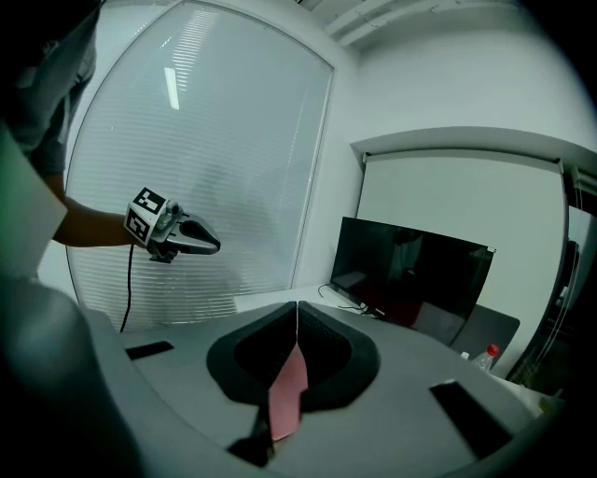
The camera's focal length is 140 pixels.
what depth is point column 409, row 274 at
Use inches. Estimated at 16.5 in.
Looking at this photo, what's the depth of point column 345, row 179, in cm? Its depth is about 92.6 cm.
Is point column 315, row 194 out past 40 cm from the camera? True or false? true
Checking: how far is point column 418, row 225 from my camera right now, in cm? Looks like 64.8 cm.
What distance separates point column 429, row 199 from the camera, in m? 0.599 m from the camera.
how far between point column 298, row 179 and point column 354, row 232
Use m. Around 0.397 m, point to point.
